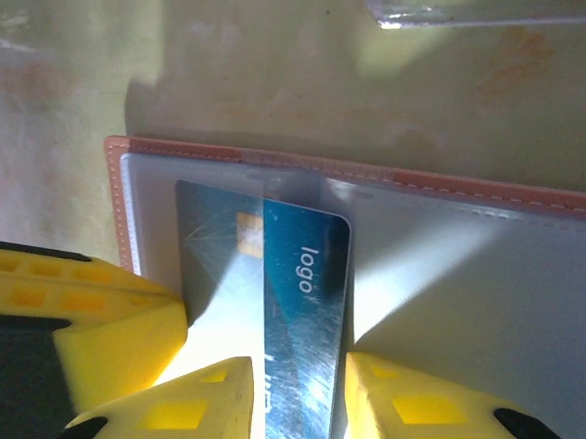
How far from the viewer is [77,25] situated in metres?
0.133

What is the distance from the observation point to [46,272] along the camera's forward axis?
0.110 metres

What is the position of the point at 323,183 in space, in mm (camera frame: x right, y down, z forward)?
(7, -8, 90)

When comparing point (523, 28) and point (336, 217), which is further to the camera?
point (336, 217)

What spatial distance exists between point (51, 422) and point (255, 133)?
84 millimetres

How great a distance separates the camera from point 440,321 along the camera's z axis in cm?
8.5

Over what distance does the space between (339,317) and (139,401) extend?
4.7 cm

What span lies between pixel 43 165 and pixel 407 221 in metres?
0.166

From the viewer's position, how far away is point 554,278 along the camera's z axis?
0.229 feet

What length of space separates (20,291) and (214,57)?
7.8 cm

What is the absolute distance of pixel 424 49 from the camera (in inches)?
2.90

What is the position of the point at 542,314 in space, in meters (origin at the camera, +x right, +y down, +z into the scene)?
(0.048, 0.018, 0.073)

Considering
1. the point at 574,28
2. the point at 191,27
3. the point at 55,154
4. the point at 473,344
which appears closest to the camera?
the point at 574,28

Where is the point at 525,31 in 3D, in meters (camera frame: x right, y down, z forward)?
(0.039, -0.032, 0.064)

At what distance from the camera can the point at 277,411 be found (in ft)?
0.371

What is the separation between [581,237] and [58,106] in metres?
0.175

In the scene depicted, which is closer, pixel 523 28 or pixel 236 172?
pixel 523 28

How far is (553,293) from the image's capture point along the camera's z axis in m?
0.071

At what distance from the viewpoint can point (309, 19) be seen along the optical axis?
85mm

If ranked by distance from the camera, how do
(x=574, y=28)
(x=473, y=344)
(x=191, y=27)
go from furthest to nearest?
(x=191, y=27), (x=473, y=344), (x=574, y=28)

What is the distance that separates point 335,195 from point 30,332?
7.2cm

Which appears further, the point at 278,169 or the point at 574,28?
the point at 278,169

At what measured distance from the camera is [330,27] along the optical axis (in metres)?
0.083
